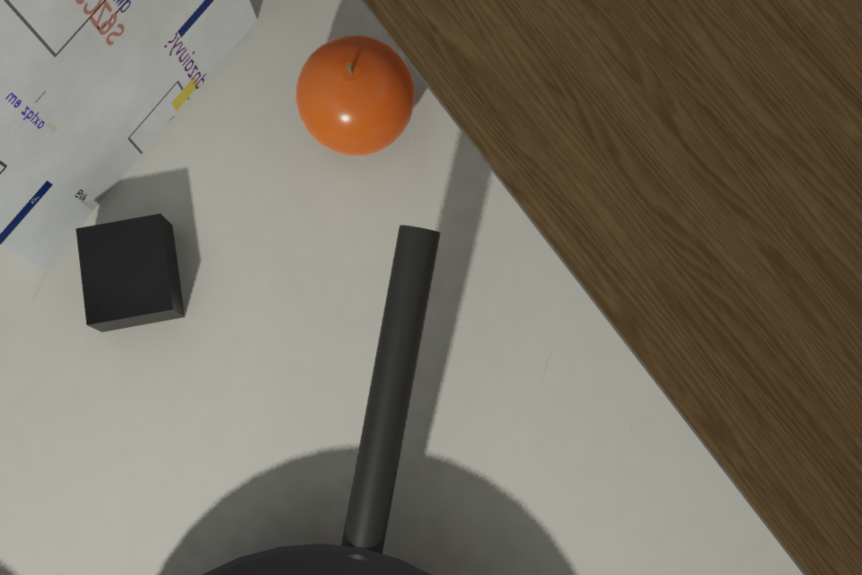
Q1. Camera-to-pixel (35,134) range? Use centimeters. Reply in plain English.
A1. About 46.6 cm.

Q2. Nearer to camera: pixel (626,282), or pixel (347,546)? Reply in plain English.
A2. That's pixel (347,546).

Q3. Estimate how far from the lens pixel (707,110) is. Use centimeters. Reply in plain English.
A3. Its depth is about 141.6 cm.

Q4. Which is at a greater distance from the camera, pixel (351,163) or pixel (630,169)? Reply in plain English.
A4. Pixel (630,169), by depth.

